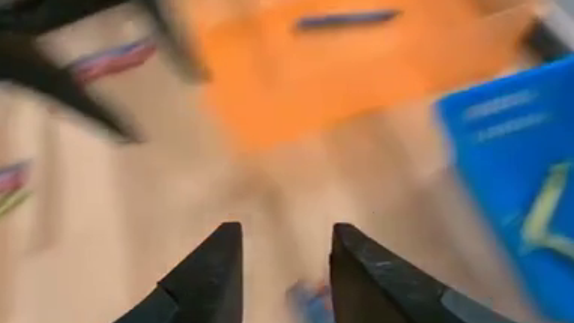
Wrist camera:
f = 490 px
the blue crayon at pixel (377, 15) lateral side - right
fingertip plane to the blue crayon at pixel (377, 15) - 36.4 centimeters
